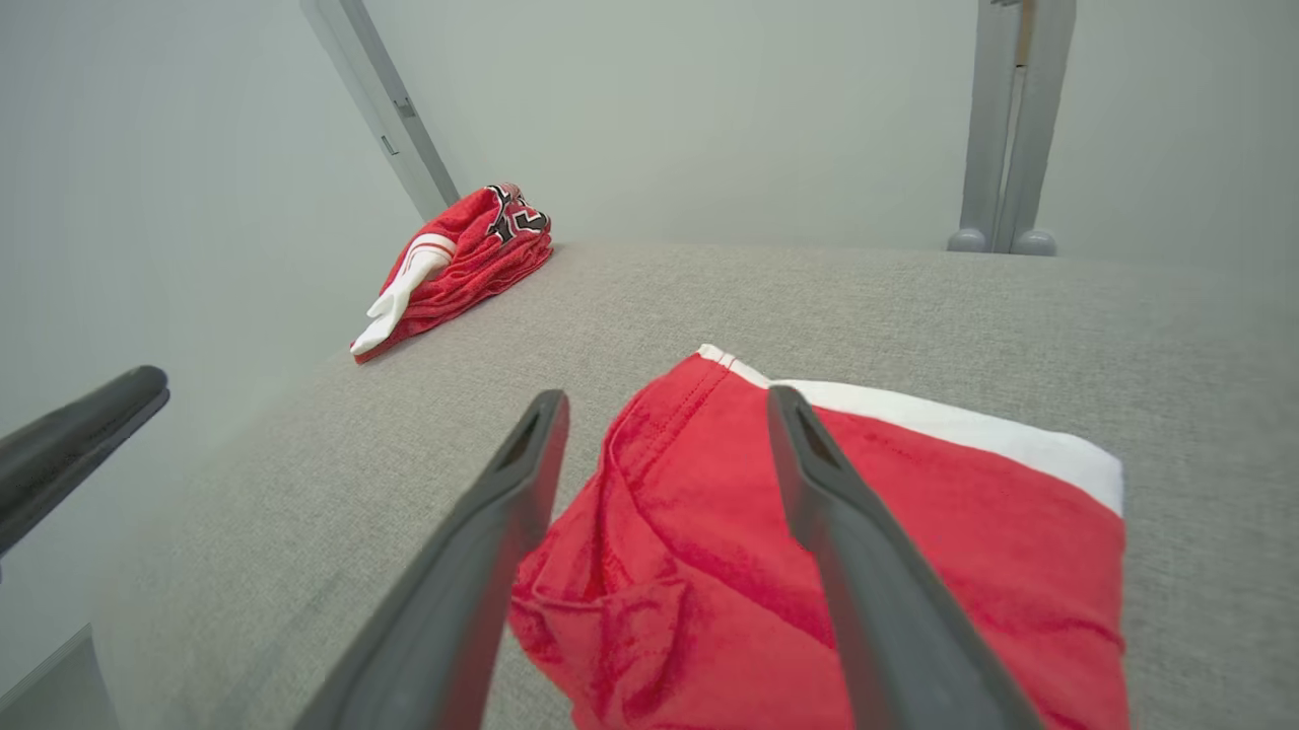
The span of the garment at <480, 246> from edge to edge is 7.7 centimeters.
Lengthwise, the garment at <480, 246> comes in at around 18.5 centimeters.
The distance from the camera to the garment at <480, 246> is 45.8 centimeters.
